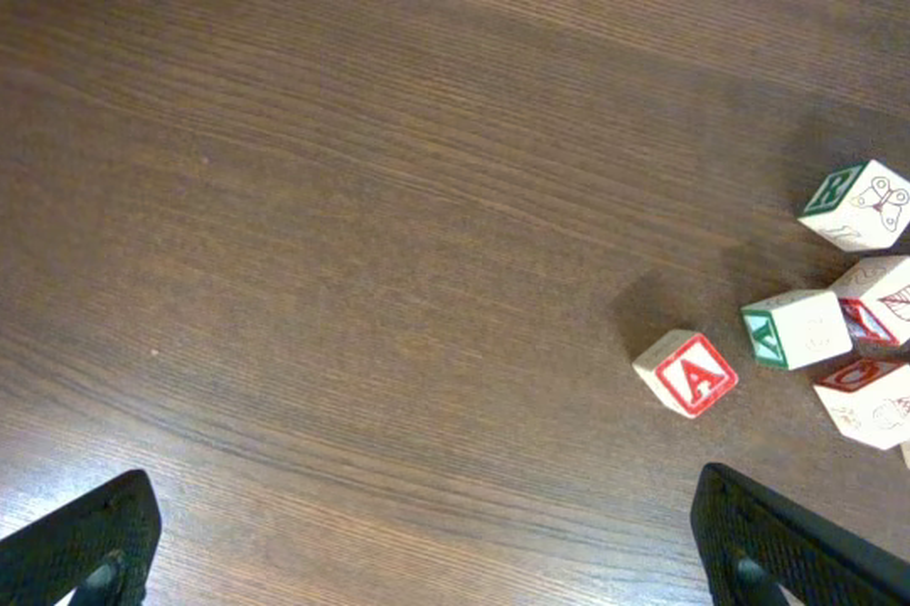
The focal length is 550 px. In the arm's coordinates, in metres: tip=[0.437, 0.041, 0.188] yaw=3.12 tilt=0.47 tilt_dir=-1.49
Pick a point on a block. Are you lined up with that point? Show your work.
Block: at (863, 204)
Spot straight below the gripper: (445, 373)
Error right in the image ≈ 0.192 m
Error up in the image ≈ 0.084 m
Image right, in the arm's axes = (cos(yaw), sin(yaw)) = (cos(3.12), sin(3.12)) = (-1.000, 0.022)
Image up, in the arm's axes = (-sin(yaw), cos(yaw)) = (-0.022, -1.000)
Move = error right · image right + error up · image up = 0.192 · (-1.000, 0.022) + 0.084 · (-0.022, -1.000) = (-0.194, -0.080) m
Goal = tip + move = (0.437, 0.041) + (-0.194, -0.080) = (0.243, -0.039) m
Distance to move = √((-0.194)² + (-0.080)²) = 0.210 m
Lined up (within 0.02 m)? 0.210 ≥ 0.02, so no
